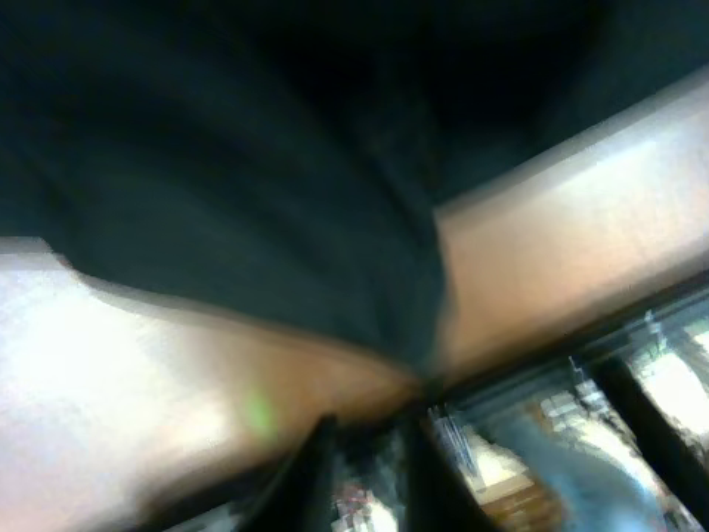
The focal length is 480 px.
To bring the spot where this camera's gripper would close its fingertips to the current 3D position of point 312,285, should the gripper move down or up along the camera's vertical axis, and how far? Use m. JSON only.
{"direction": "up", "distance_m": 0.026}

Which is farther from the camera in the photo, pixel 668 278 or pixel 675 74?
pixel 668 278

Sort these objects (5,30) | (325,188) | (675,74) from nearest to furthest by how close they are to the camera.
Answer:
(5,30), (325,188), (675,74)

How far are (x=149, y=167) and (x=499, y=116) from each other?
0.455 ft

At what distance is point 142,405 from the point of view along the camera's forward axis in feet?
0.877

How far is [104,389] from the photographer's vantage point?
0.824 ft

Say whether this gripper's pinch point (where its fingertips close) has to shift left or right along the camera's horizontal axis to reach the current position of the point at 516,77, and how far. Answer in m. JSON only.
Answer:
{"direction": "right", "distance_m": 0.063}

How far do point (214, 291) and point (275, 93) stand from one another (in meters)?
0.077

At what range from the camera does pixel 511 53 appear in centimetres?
18.4

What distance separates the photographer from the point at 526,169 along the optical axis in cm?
22.4

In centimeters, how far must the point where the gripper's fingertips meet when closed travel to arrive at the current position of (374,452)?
24.3

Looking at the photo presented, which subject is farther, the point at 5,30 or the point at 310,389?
the point at 310,389

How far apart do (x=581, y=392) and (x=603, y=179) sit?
6.24 inches

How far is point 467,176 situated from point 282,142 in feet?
0.294

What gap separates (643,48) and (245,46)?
16.3cm

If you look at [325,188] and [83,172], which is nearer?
[83,172]

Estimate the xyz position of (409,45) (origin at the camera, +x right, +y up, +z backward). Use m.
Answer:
(0.019, 0.077, -0.166)

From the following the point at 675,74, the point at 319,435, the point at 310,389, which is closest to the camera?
the point at 319,435

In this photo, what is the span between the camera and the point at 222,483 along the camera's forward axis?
1.124 ft

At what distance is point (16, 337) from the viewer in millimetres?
216

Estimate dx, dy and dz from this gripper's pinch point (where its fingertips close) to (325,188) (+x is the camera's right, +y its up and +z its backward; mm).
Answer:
(-13, 62, -82)

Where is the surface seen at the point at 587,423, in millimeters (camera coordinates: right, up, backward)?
(162, -109, -325)

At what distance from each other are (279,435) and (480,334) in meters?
0.149

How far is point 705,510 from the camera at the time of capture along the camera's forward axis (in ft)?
0.828

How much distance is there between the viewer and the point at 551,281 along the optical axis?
0.943ft

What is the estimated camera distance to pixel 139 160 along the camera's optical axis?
0.154 m

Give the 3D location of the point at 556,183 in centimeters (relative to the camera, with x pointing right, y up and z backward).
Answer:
(10.1, 4.1, -23.6)
